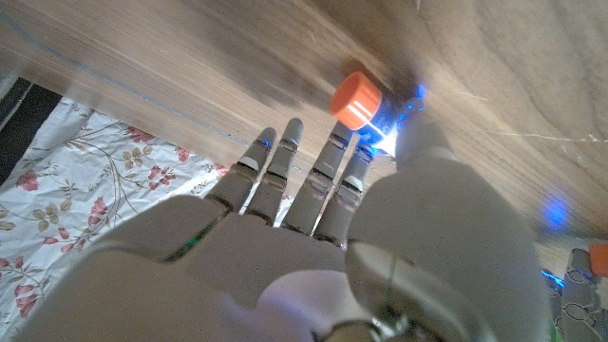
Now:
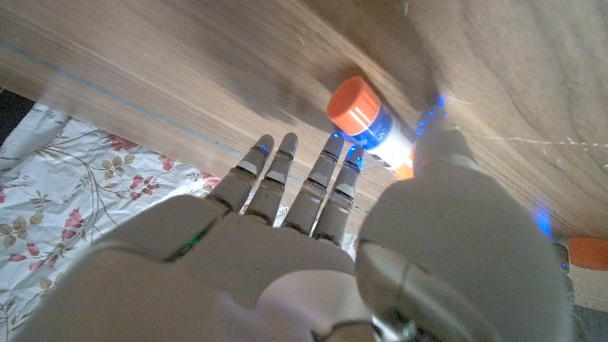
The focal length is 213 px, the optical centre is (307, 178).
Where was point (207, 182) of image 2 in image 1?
[220, 174]
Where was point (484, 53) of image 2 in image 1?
[500, 48]
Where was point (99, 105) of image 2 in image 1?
[119, 99]
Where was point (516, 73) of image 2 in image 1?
[534, 68]
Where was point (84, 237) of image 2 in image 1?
[107, 224]
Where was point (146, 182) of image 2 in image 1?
[163, 173]
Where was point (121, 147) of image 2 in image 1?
[139, 139]
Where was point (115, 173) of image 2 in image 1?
[134, 164]
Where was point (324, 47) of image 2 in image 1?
[334, 43]
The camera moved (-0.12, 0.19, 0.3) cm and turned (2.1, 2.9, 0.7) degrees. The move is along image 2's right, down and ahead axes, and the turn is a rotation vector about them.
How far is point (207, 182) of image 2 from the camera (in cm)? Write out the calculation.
Match in image 1: (220, 174)
Lens distortion: small
Corrected for the turn = (220, 174) rotated by (-2.1, -2.9, -0.7) degrees = (207, 183)
Disparity in y = 183 − 182 = 1 px, too small to triangulate
Depth ≈ 52.9 cm
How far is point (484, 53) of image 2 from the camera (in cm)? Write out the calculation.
Match in image 1: (500, 48)
Lens distortion: small, but non-square pixels can throw off triangulation
Depth ≈ 9.3 cm
